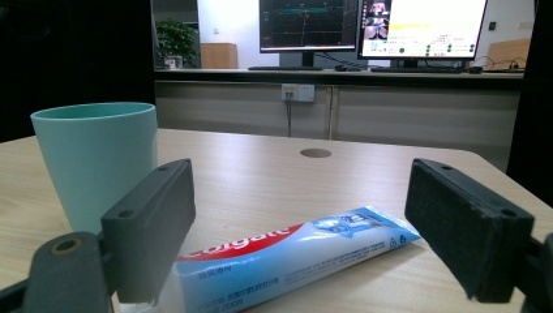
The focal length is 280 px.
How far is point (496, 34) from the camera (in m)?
2.818
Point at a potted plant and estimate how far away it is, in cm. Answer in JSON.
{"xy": [178, 43], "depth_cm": 229.4}
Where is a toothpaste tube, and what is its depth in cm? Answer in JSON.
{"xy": [232, 275], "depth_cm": 14.9}
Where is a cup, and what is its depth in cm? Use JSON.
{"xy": [97, 137], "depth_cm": 19.4}
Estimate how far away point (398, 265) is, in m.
0.200
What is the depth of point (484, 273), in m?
0.061
